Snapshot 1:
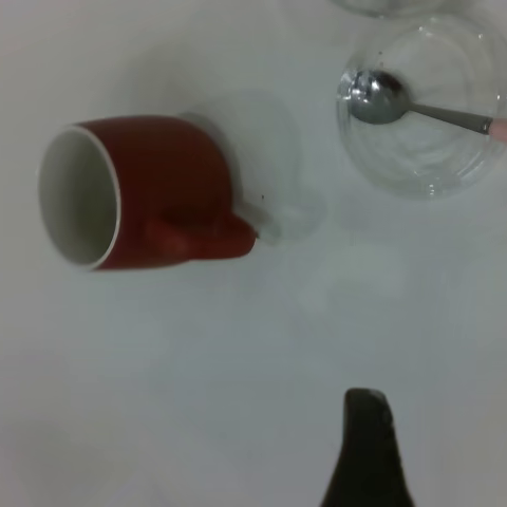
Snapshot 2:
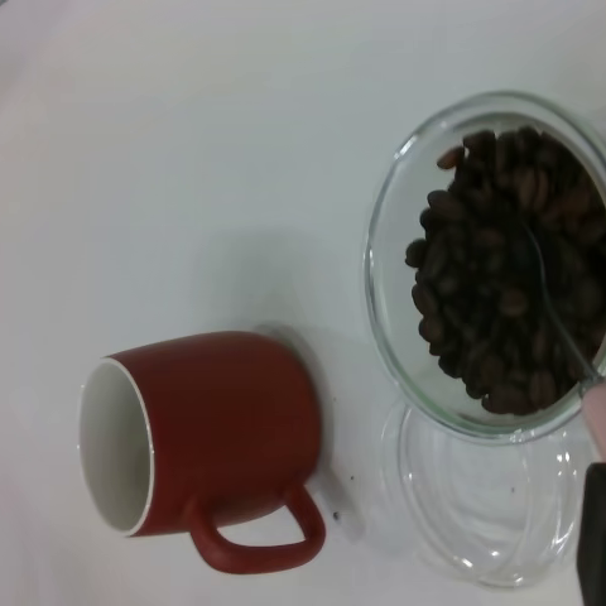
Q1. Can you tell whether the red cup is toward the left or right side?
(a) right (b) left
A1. b

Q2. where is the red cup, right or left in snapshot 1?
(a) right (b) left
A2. b

